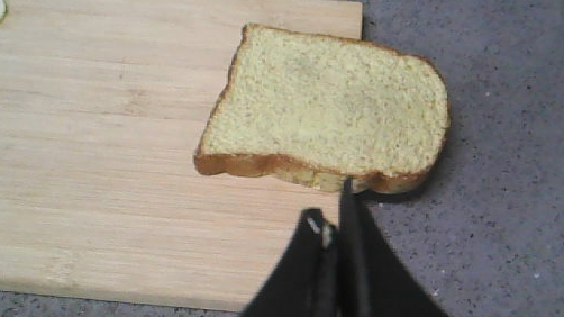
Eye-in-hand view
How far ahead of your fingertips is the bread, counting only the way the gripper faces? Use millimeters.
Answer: The along-axis distance from the fingertips to the bread works out to 212 mm.
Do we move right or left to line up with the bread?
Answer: The lateral correction needed for the bread is to the left.
